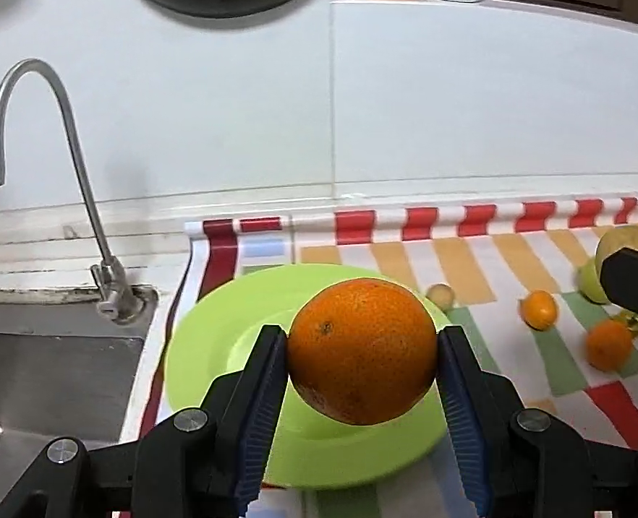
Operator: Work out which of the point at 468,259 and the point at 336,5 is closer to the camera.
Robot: point at 336,5
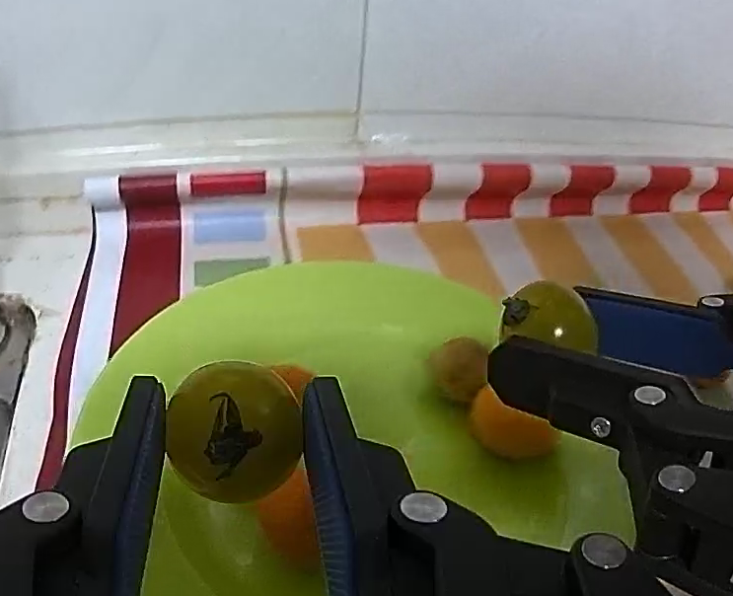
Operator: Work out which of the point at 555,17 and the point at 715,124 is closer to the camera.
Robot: point at 555,17
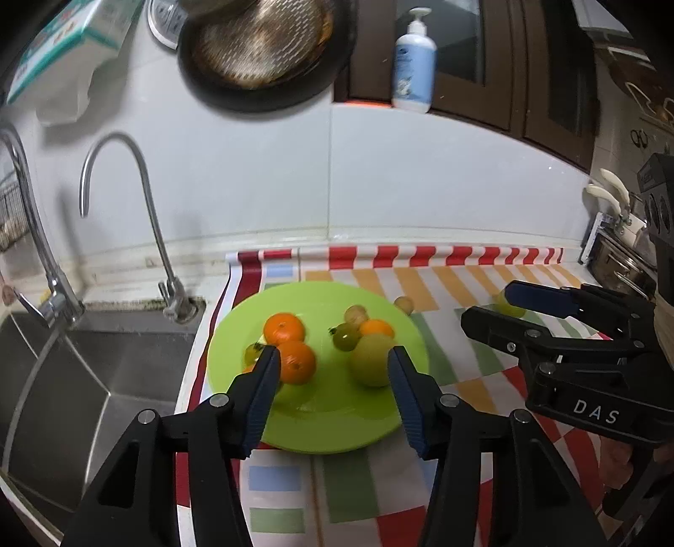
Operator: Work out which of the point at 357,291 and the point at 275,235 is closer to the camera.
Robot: point at 357,291
